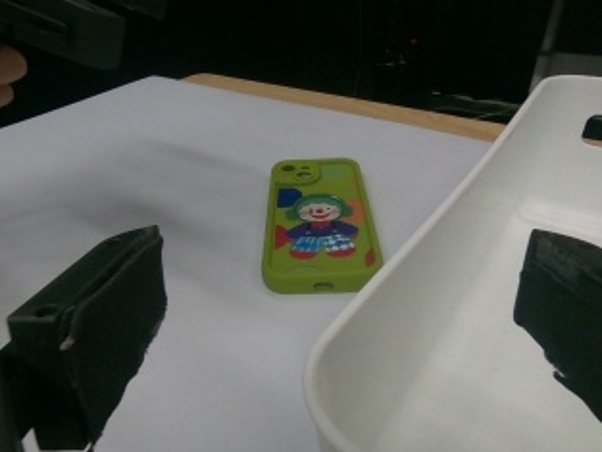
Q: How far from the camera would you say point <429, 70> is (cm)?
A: 185.9 centimeters or so.
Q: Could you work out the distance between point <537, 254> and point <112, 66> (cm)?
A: About 17.8 centimeters apart.
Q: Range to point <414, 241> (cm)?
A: Estimated at 13.8 centimeters.
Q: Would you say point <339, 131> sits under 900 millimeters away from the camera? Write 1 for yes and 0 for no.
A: 1
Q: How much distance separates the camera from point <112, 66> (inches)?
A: 7.1 inches from the camera.
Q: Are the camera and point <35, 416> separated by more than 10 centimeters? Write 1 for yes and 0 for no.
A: 0
